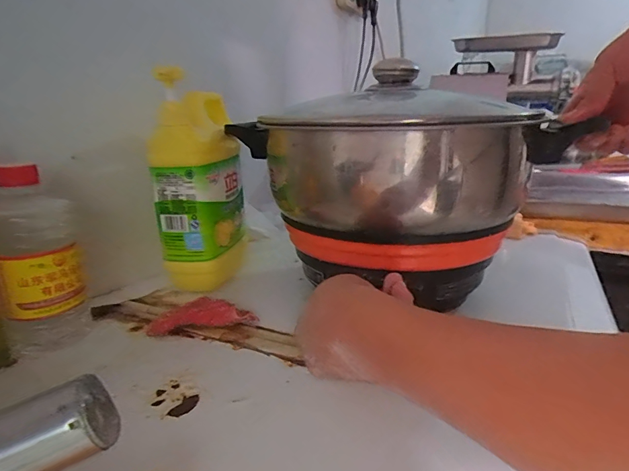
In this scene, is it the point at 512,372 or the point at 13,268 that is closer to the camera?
the point at 512,372

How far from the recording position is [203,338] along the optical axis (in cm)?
41.1

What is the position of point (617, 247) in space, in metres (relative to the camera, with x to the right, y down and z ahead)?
(0.503, 0.021, 0.715)

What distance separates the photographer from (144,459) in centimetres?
26.8

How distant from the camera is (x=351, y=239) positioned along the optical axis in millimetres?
387

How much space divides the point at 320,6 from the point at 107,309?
86.3 centimetres

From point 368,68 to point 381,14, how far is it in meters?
0.150

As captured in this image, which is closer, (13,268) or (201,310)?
(13,268)

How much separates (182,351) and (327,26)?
913 millimetres

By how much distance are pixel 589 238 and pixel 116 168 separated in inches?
29.27

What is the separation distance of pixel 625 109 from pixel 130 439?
1.685 ft

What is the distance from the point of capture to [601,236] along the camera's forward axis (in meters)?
0.727

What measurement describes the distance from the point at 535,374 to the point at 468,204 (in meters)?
0.242

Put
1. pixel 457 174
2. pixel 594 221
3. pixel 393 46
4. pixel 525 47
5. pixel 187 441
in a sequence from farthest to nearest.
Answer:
pixel 525 47 → pixel 393 46 → pixel 594 221 → pixel 457 174 → pixel 187 441

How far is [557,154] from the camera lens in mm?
398

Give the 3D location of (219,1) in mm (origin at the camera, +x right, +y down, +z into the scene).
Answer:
(-151, -371, 684)

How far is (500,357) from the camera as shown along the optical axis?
186 millimetres

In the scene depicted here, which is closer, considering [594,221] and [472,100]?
[594,221]

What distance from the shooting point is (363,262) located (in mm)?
393

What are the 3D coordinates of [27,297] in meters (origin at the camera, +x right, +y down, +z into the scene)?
(-0.246, 0.053, 0.371)

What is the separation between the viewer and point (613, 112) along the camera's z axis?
42.1 centimetres

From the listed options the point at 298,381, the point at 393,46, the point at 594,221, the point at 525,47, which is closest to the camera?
the point at 298,381

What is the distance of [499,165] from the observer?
15.39 inches
